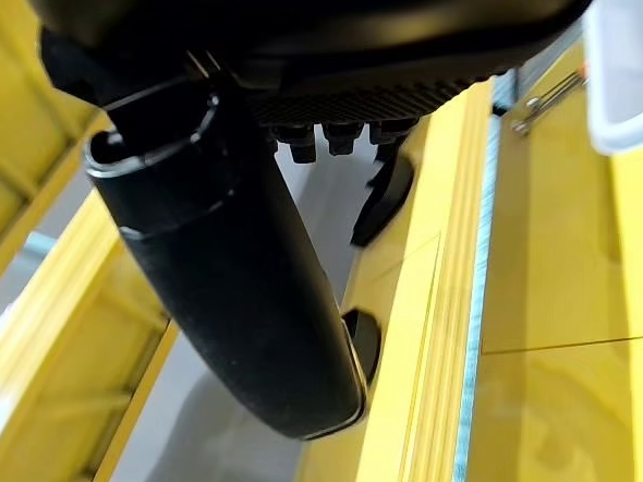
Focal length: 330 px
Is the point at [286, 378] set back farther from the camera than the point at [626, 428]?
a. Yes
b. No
b.

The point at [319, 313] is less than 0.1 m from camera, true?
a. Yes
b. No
a.

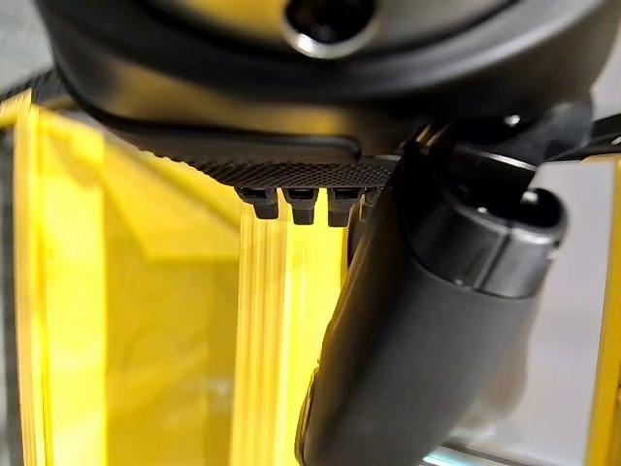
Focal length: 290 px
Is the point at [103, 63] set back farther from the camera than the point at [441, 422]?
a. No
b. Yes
a.

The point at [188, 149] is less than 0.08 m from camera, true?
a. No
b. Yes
b.

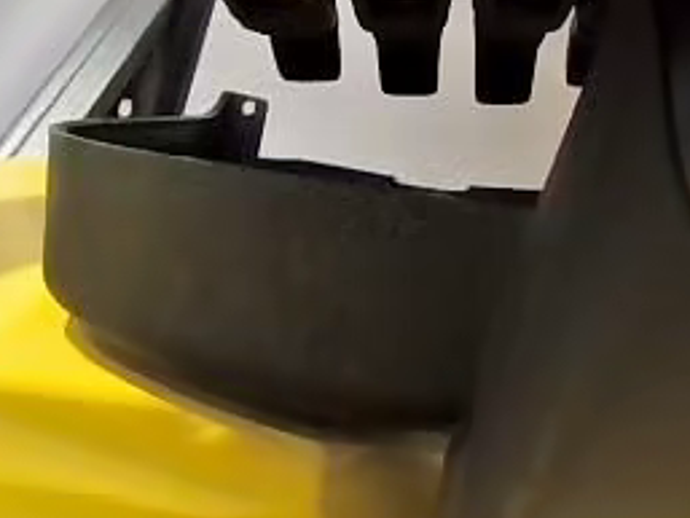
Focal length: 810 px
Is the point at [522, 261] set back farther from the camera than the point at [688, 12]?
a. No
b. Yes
b.

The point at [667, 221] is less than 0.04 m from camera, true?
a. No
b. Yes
a.

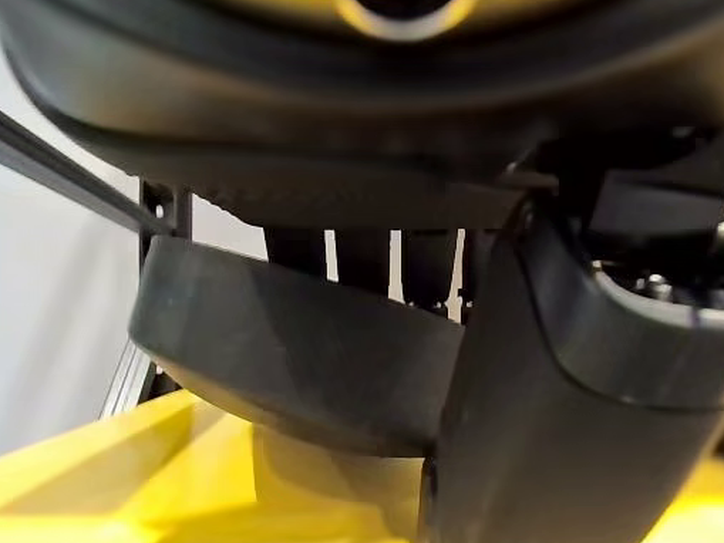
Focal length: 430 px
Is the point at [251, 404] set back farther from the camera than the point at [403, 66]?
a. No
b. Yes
b.

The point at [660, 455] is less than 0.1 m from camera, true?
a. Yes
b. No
a.

